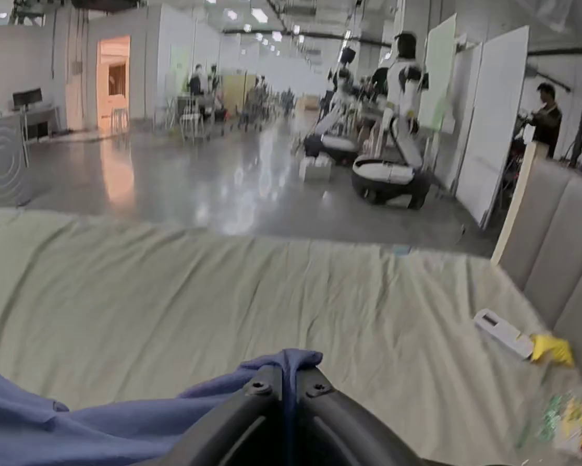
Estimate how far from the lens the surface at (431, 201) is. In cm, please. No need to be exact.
290 cm
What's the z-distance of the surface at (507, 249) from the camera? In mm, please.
748 mm
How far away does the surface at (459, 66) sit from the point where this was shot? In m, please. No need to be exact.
2.95 m
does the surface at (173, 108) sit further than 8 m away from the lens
No
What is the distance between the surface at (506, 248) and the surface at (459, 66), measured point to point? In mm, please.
3390 mm
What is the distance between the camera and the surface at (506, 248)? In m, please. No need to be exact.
0.75 m
